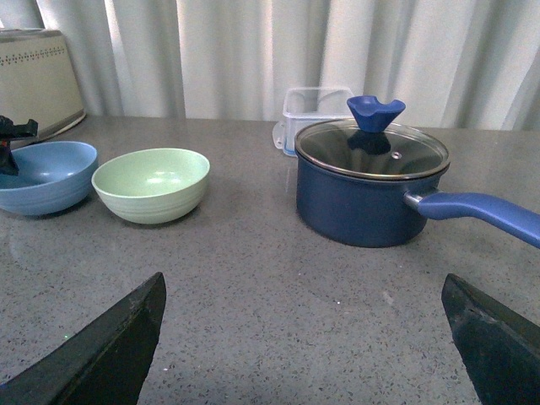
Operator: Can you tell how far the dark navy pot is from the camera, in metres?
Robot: 0.327 m
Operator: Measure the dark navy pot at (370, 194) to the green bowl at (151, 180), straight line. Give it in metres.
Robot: 0.292 m
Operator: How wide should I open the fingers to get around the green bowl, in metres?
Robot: 0.117 m
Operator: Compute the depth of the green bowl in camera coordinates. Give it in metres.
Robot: 0.457 m
